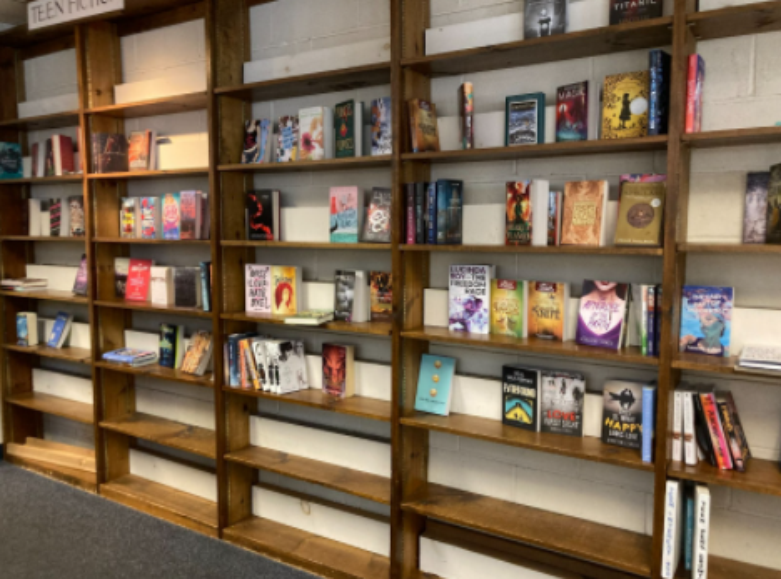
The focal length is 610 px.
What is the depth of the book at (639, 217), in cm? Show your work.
Endpoints: (639, 182), (639, 245)
Real size ≈ 20.7 cm
Size in the image = 245 - 182 = 63 px
Distance = focal length × real size / size in the image = 610 × 20.7 / 63 = 200.4 cm
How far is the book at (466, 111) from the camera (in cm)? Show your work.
Endpoints: (465, 82), (467, 149)
Real size ≈ 25.4 cm
Size in the image = √((467 - 465)² + (149 - 82)²) = 67 px
Distance = focal length × real size / size in the image = 610 × 25.4 / 67 = 231.3 cm
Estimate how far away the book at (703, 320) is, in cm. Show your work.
Endpoints: (708, 286), (708, 354)
Real size ≈ 22.5 cm
Size in the image = 354 - 286 = 68 px
Distance = focal length × real size / size in the image = 610 × 22.5 / 68 = 201.8 cm
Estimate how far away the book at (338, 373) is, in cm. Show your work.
Endpoints: (337, 344), (338, 396)
Real size ≈ 24.1 cm
Size in the image = √((338 - 337)² + (396 - 344)²) = 52 px
Distance = focal length × real size / size in the image = 610 × 24.1 / 52 = 282.7 cm
